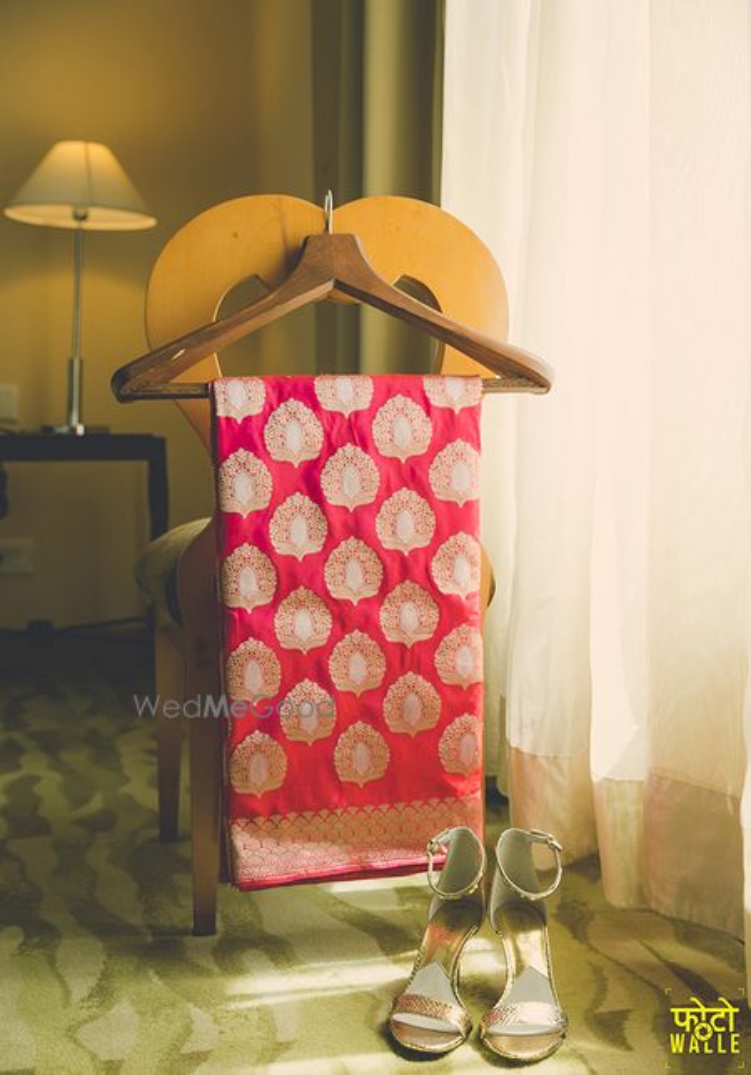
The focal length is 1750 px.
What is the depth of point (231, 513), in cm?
175.8
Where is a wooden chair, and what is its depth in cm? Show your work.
Position in the image: (192, 306)
Edge pixels: (197, 932), (342, 206)
Size in pixels = sqrt((342 - 197)^2 + (932 - 206)^2) = 740 px
Physical size: about 79.3 cm
Distance = focal length * physical size / size in pixels = 1750 * 79.3 / 740 = 187.5 cm
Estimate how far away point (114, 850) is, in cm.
217.5
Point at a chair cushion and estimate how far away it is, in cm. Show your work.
Position in the image: (166, 565)
Edge pixels: (154, 601), (184, 523)
Size in pixels = sqrt((184 - 154)^2 + (601 - 523)^2) = 84 px
Physical size: about 10.3 cm
Distance = focal length * physical size / size in pixels = 1750 * 10.3 / 84 = 214.6 cm
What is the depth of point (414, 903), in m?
1.994
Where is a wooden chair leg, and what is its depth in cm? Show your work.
Position in the image: (169, 731)
Edge pixels: (157, 623), (169, 840)
Size in pixels = sqrt((169 - 157)^2 + (840 - 623)^2) = 217 px
Physical size: about 26.9 cm
Distance = focal length * physical size / size in pixels = 1750 * 26.9 / 217 = 216.9 cm
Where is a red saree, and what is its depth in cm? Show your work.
Position in the image: (347, 621)
Edge pixels: (342, 877), (352, 376)
Size in pixels = sqrt((352 - 342)^2 + (877 - 376)^2) = 501 px
Physical size: about 51.4 cm
Distance = focal length * physical size / size in pixels = 1750 * 51.4 / 501 = 179.5 cm
